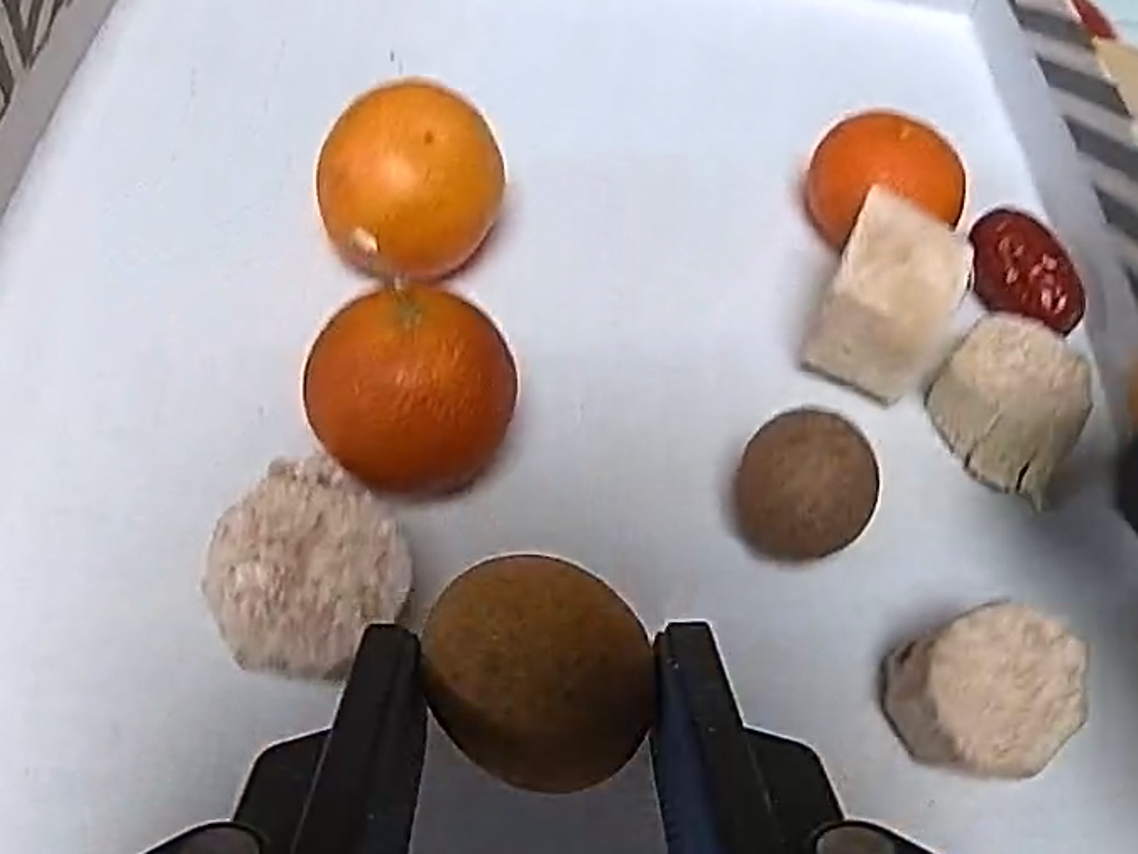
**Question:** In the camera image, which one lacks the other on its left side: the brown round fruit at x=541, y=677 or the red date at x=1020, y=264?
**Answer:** the brown round fruit

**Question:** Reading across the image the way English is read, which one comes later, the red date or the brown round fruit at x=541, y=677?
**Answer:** the red date

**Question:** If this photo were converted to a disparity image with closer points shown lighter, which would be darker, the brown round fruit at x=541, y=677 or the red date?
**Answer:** the red date

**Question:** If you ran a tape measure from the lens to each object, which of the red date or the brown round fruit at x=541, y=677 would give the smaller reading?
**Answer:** the brown round fruit

